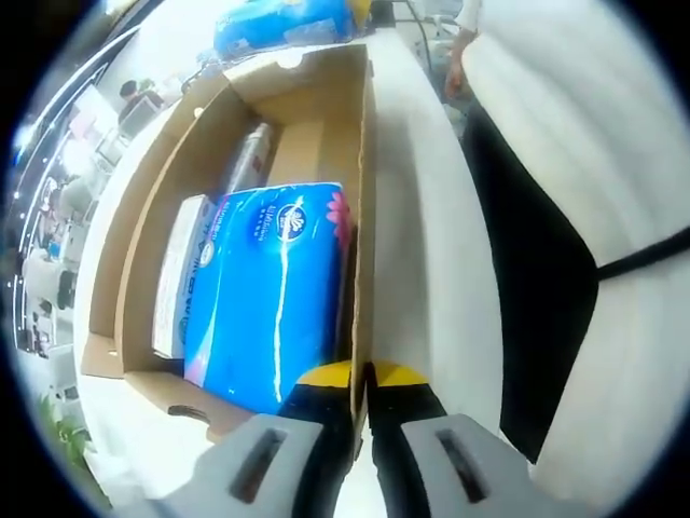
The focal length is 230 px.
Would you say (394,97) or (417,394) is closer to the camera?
(417,394)

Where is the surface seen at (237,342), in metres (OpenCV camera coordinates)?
(-0.062, 0.041, 0.102)

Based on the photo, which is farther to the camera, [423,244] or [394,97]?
[394,97]

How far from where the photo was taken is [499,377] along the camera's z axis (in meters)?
0.127

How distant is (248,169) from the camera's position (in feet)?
0.609

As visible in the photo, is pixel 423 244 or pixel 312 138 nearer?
pixel 423 244

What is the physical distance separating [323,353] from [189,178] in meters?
0.172

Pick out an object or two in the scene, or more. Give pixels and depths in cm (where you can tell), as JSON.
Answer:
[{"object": "black panel", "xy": [561, 216]}, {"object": "white pack", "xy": [176, 275], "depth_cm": 11.6}, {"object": "open cardboard shoe box", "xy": [140, 194]}, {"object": "blue tissue pack", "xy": [270, 291], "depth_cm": 10.7}]

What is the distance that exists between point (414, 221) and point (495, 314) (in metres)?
0.095

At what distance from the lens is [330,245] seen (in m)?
0.117

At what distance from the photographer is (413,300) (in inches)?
6.13

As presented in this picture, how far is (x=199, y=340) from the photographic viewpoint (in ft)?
0.349

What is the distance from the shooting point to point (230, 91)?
0.165 metres

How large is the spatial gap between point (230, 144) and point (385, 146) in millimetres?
159

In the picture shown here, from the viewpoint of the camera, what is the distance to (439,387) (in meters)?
0.134

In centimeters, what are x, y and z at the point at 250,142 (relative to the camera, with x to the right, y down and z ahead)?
(-10.9, -12.4, 19.3)

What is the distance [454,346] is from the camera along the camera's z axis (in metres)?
0.141

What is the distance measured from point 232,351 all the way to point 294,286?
5.0 centimetres
